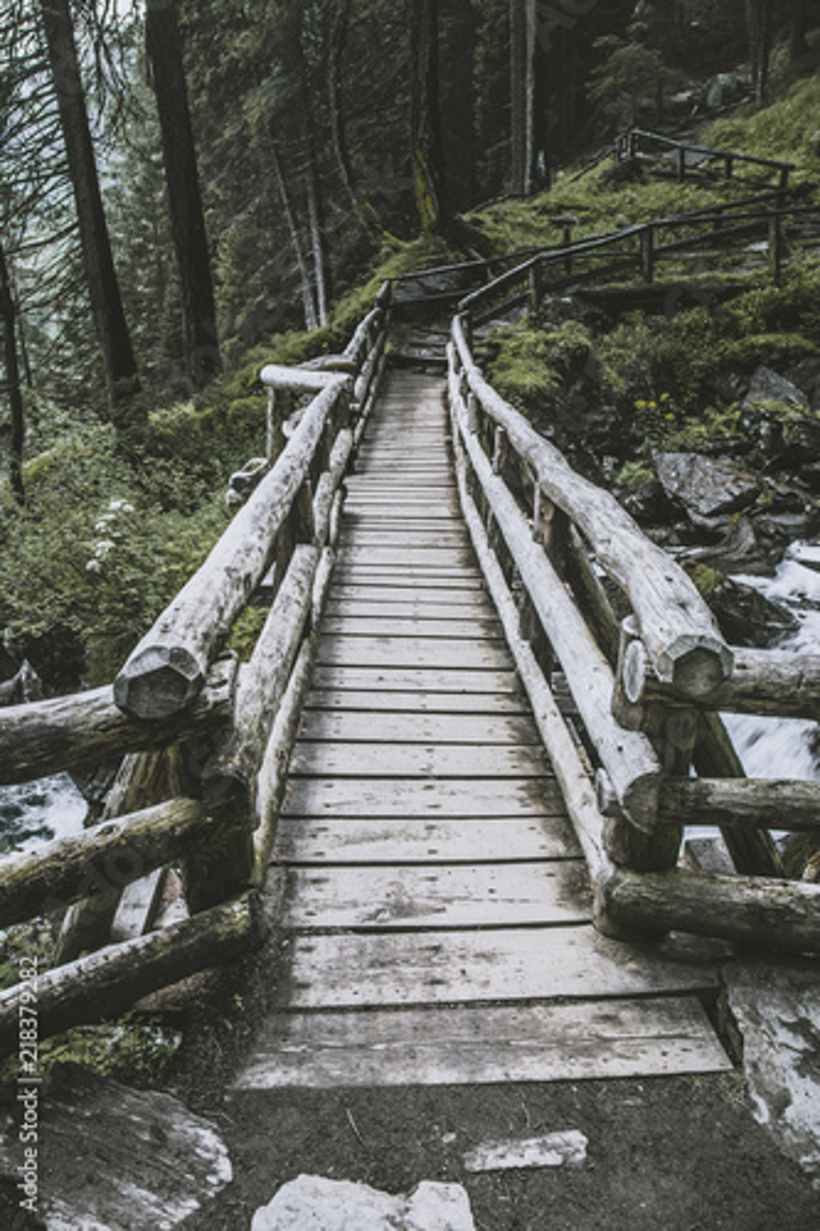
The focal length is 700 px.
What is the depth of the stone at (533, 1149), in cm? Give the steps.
Endpoints: (462, 1157), (588, 1145)
True size ≈ 36.4 cm
Size in pixels = √((588 - 462)² + (1157 - 1145)²) = 127 px
Depth = focal length · true size / size in pixels = 700 · 36.4 / 127 = 200.6 cm
